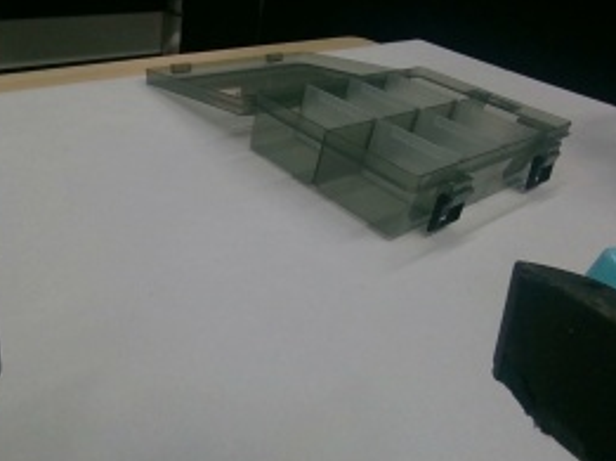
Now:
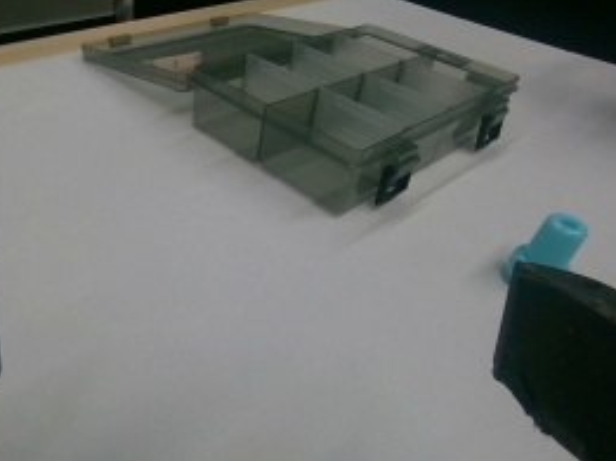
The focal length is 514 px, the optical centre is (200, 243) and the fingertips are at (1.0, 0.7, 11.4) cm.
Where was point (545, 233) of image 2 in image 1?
[603, 264]
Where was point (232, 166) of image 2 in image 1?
[287, 188]
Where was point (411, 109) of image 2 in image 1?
[465, 145]
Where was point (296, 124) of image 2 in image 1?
[355, 148]
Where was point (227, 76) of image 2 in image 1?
[287, 104]
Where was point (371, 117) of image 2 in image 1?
[426, 148]
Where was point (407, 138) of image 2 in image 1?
[462, 169]
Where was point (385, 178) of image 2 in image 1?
[439, 206]
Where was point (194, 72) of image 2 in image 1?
[257, 97]
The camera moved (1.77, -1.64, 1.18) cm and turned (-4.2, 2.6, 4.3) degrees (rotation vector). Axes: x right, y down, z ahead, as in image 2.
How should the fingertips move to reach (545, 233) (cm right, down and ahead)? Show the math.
In image 1: (603, 264)
Lens distortion: small
With the camera's turn undone = (603, 264) rotated by (4.2, -2.6, -4.3) degrees = (566, 198)
Shift in y = 198 - 233 = -35 px
Pixels from centre = 198 - 243 = -45 px
Depth = (focal length * move down - pixels from centre * move ahead) / shift = (514 * (-1.64) - (-45) * 1.18) / (-35) = (-842.96 - (-53.1)) / (-35) = -789.86 / (-35) = 22.6 cm
Right of the camera = (x - centre x) * depth / focal length = (545 - 200) * 22.6 / 514 = 15.2 cm
Down from the camera = (y - centre y) * depth / focal length = (233 - 243) * 22.6 / 514 = -0.4 cm
From the fingertips = (right, down, depth) - fingertips = (15.2, -0.4, 22.6) - (1.0, 0.7, 11.4) = (14.2, -1.1, 11.2) cm
Would closing now pinch that exact spot? no
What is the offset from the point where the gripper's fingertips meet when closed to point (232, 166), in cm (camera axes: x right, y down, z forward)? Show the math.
In image 1: (287, 188)
Lens distortion: small
With the camera's turn undone = (287, 188) rotated by (4.2, -2.6, -4.3) degrees = (258, 144)
Shift in x = 258 - 232 = 26 px
Pixels from centre = 258 - 200 = 58 px
Depth = (focal length * move right - pixels from centre * move ahead) / shift = (514 * 1.77 - 58 * 1.18) / 26 = (909.78 - 68.44) / 26 = 841.34 / 26 = 32.4 cm
Right of the camera = (x - centre x) * depth / focal length = (232 - 200) * 32.4 / 514 = 2.0 cm
Down from the camera = (y - centre y) * depth / focal length = (166 - 243) * 32.4 / 514 = -4.9 cm
From the fingertips = (right, down, depth) - fingertips = (2.0, -4.9, 32.4) - (1.0, 0.7, 11.4) = (1.0, -5.6, 21.0) cm
Would closing now pinch that exact spot? no
